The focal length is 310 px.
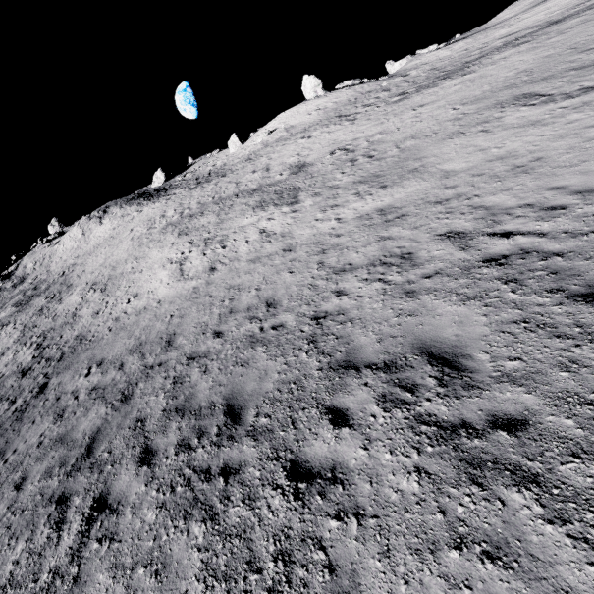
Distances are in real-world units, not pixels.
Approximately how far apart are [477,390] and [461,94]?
801 inches

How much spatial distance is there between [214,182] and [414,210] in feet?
102

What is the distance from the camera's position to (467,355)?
4.93 m

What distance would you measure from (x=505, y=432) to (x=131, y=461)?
6.74 meters

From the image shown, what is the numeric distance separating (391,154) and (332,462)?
15906mm

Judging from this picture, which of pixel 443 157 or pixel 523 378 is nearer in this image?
pixel 523 378

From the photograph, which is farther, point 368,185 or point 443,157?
point 368,185

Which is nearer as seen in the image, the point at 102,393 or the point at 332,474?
the point at 332,474

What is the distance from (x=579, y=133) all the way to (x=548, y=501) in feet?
36.9

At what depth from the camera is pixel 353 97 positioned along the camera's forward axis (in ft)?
118

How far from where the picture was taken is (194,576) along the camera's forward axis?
3.89 m

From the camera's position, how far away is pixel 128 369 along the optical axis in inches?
421

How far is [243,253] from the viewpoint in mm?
15479

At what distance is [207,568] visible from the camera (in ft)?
13.0

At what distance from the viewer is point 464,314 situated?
18.8 ft

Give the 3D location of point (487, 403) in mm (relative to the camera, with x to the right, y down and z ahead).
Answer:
(2519, 1404, 4139)

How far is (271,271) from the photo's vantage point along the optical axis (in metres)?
12.2

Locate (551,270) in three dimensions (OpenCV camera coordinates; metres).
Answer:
(4.59, -0.48, 5.68)

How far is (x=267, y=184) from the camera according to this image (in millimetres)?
24330

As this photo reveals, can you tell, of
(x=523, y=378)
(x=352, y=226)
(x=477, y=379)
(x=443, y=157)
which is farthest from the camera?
(x=443, y=157)

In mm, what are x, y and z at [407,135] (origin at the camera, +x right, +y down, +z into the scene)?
(6033, -8774, 17247)

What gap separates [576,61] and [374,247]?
14.1 meters

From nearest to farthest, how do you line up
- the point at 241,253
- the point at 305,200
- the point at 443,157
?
the point at 443,157
the point at 241,253
the point at 305,200
